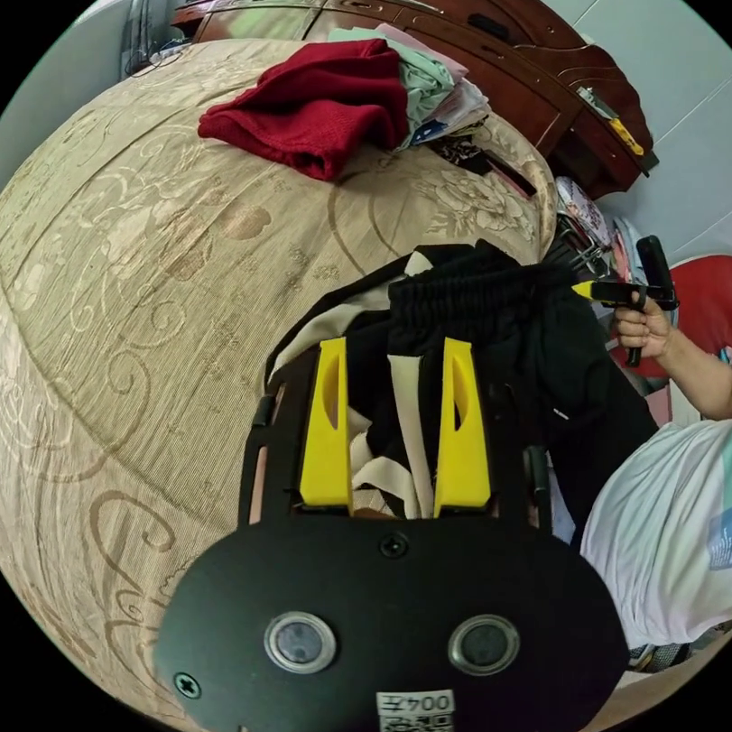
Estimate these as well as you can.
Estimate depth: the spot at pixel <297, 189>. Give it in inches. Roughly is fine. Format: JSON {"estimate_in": 13}
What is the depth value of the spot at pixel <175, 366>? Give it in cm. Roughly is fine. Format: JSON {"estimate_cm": 23}
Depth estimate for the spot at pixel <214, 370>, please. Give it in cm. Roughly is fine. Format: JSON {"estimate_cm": 24}
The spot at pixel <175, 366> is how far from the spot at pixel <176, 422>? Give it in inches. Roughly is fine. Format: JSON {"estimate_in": 2}
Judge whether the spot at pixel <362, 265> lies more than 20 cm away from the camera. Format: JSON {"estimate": true}
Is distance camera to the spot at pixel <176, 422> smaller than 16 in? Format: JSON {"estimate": true}
